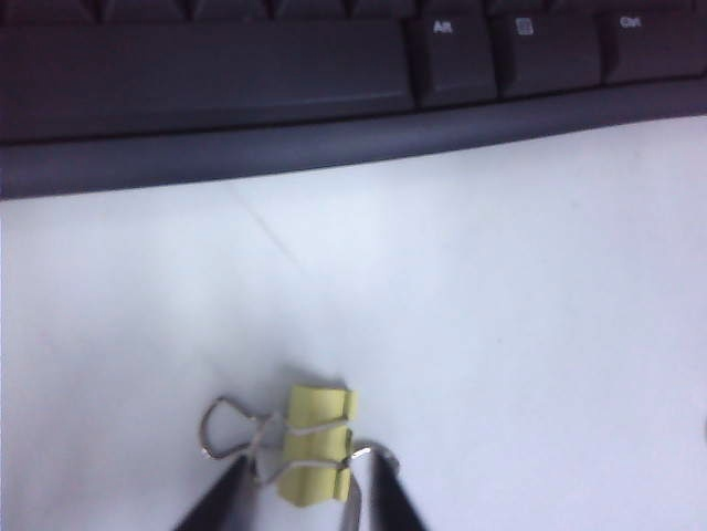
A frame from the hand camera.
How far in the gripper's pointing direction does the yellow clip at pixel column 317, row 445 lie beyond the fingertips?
0.7 inches
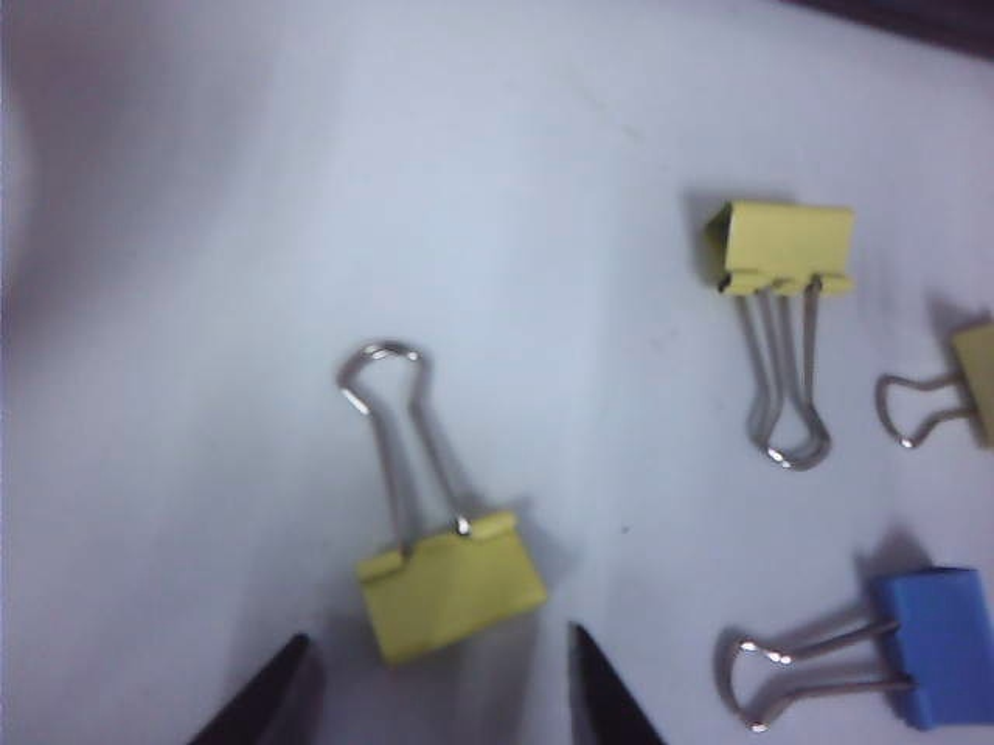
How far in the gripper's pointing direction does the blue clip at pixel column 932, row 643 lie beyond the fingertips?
0.6 inches
